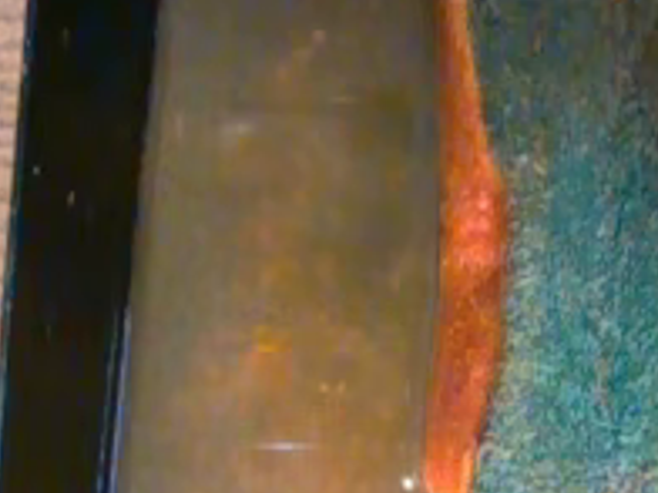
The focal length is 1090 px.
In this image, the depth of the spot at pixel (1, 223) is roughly 0.196 m.
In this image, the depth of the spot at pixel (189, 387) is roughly 0.194 m.
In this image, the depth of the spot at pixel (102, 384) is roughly 0.188 m.
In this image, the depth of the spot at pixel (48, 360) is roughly 0.165 m.
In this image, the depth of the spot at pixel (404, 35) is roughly 0.184 m.
